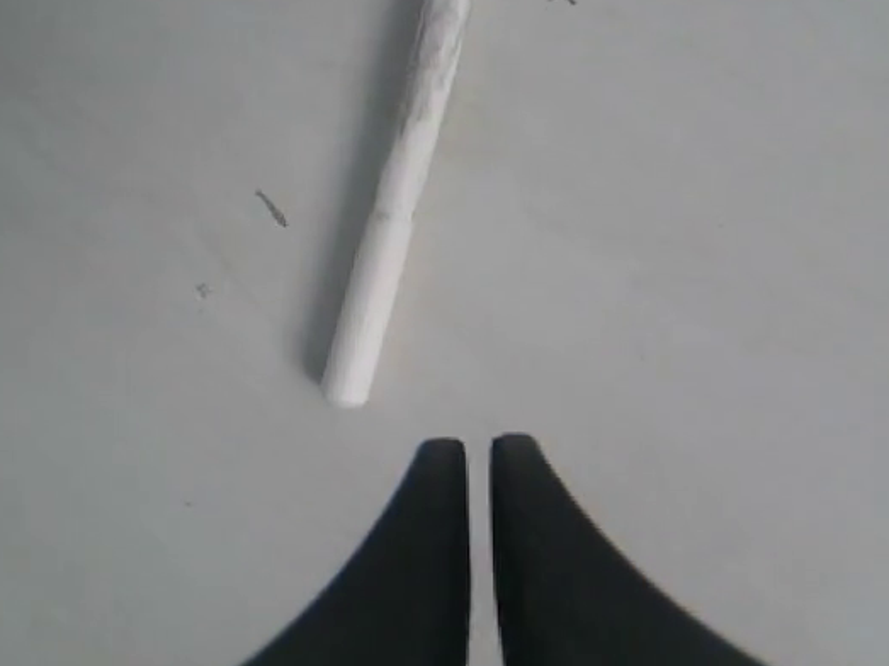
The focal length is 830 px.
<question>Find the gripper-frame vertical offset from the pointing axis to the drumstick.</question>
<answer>To bring the jaws onto the drumstick vertically in the wrist view, the gripper should travel 0.009 m up.</answer>
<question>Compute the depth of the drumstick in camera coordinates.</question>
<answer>In this image, the depth of the drumstick is roughly 0.249 m.</answer>
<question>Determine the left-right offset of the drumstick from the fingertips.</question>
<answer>In the left-right direction, the drumstick is displaced from the claw by 0.018 m left.</answer>
